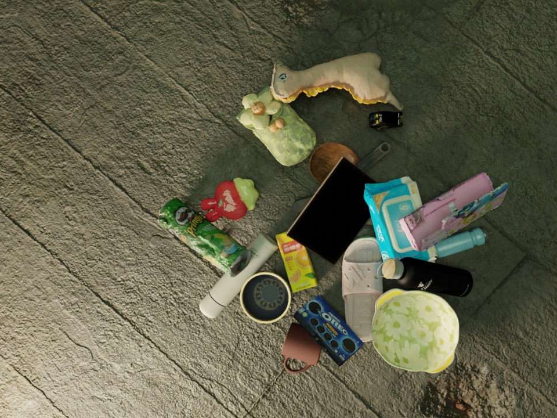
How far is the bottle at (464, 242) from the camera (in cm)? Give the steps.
Opposite edges: (435, 250), (486, 234)
Actual size parallel to the image plane ≈ 11.8 cm
Size in pixels = √((486 − 435)² + (250 − 234)²) = 53 px
Focal length ≈ 530 px
Depth = focal length × actual size ÷ size in pixels = 530 × 11.8 ÷ 53 = 118.0 cm
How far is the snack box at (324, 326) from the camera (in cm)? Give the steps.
Opposite edges: (304, 304), (352, 355)
Actual size parallel to the image plane ≈ 15.2 cm
Size in pixels = √((352 − 304)² + (355 − 304)²) = 70 px
Depth = focal length × actual size ÷ size in pixels = 530 × 15.2 ÷ 70 = 115.1 cm
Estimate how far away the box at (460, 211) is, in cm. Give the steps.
Opposite edges: (408, 241), (507, 183)
Actual size parallel to the image plane ≈ 24.0 cm
Size in pixels = √((507 − 408)² + (241 − 183)²) = 115 px
Depth = focal length × actual size ÷ size in pixels = 530 × 24.0 ÷ 115 = 110.6 cm
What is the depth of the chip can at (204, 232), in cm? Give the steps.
Opposite edges: (163, 206), (244, 267)
Actual size parallel to the image plane ≈ 22.2 cm
Size in pixels = √((244 − 163)² + (267 − 206)²) = 101 px
Depth = focal length × actual size ÷ size in pixels = 530 × 22.2 ÷ 101 = 116.5 cm
